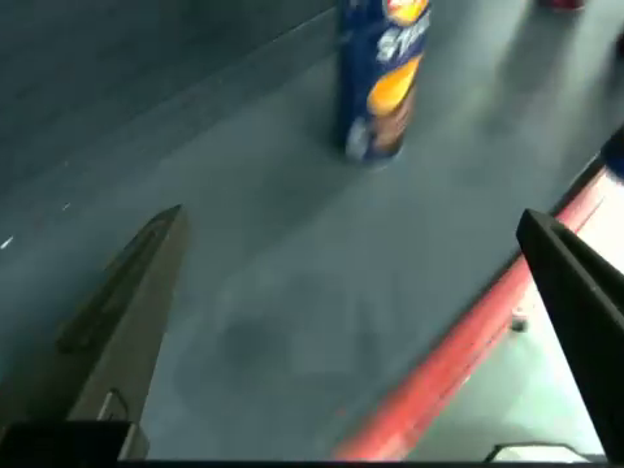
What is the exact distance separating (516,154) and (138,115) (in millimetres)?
330

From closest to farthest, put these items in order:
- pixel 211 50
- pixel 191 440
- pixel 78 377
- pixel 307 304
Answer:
pixel 78 377, pixel 191 440, pixel 307 304, pixel 211 50

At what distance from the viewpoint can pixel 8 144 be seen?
296 millimetres

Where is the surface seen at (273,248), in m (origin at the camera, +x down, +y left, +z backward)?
(0.013, 0.030, -0.338)

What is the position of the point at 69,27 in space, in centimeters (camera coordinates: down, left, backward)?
(-13.3, 15.6, -28.0)

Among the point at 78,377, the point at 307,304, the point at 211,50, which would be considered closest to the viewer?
the point at 78,377

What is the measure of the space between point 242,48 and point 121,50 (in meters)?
0.112

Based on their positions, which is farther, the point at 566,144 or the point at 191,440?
the point at 566,144

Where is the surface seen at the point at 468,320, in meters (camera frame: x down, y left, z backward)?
(0.062, -0.111, -0.296)

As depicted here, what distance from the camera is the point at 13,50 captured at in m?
0.266

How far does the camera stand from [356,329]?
0.296 meters

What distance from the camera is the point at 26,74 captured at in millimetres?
278

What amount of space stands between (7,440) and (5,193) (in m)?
0.312

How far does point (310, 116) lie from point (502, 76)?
212 mm

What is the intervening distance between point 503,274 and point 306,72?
290mm

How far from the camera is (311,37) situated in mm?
438

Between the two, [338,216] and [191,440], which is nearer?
[191,440]

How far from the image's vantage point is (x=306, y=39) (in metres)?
0.435

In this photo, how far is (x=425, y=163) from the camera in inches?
15.01

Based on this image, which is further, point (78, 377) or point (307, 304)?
point (307, 304)

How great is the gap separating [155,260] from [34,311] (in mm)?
278

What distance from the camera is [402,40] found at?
28.2 cm

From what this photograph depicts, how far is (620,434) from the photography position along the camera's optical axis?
3.20 inches
